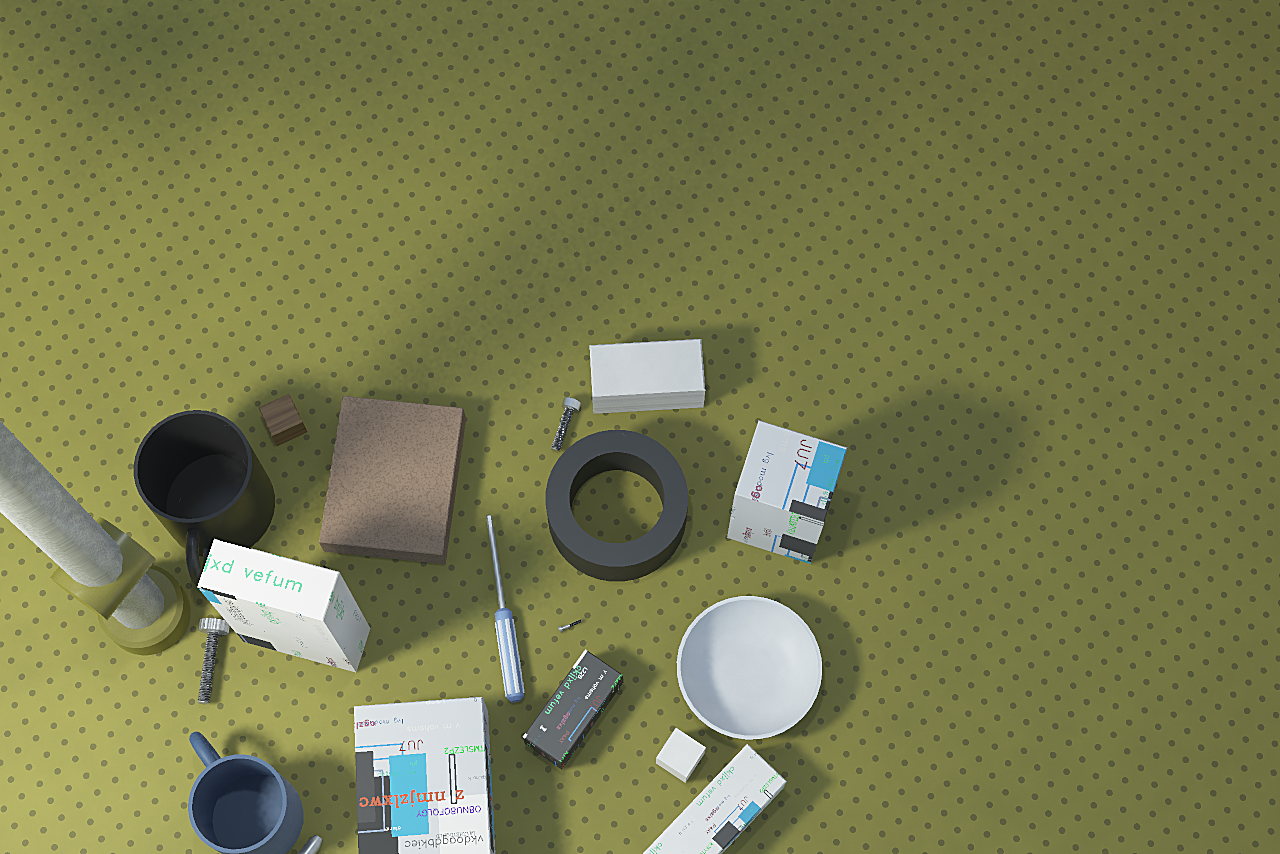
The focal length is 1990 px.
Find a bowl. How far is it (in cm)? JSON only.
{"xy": [749, 667], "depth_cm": 158.7}
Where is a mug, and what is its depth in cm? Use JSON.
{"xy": [202, 483], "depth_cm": 163.4}
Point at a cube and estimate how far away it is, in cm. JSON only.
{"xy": [282, 419], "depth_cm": 162.7}
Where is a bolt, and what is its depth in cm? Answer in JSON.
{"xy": [565, 420], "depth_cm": 164.6}
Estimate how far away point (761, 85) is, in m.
1.758
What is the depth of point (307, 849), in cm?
153.2
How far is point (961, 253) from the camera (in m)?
1.708
